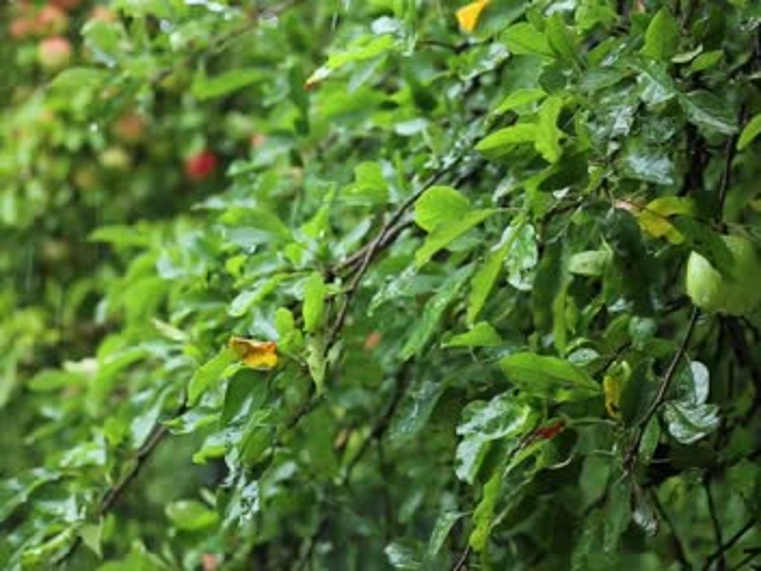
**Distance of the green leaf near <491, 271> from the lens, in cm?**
Roughly 158.7cm

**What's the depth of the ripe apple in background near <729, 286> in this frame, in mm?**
Roughly 1607mm

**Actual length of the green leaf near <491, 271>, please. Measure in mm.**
Roughly 91mm

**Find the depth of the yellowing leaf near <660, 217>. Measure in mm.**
Roughly 1559mm

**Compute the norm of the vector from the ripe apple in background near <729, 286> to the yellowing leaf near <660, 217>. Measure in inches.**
Roughly 3.6in

